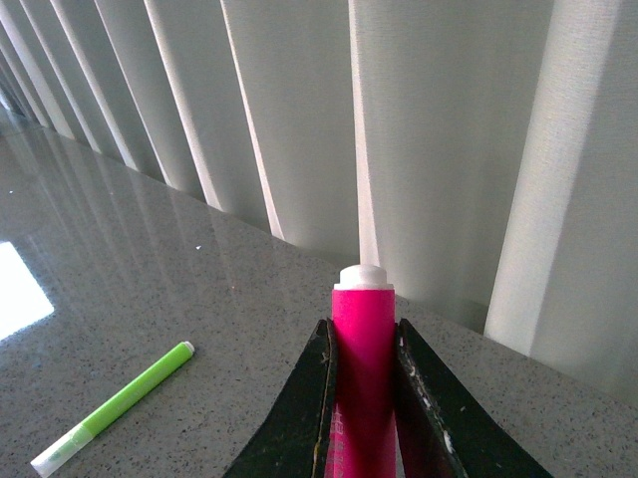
Operator: Identify whichever of the spot at pixel (295,394) and the spot at pixel (56,59) lies farther from the camera. Reply in plain English.
Robot: The spot at pixel (56,59) is deeper.
Operator: Give me the depth of the spot at pixel (374,200). Reply in plain English.
Robot: The camera is 0.341 metres from the spot at pixel (374,200).
Operator: In this picture, how far from the camera is the spot at pixel (94,374)? Reply in plain English.
Robot: 0.357 metres.
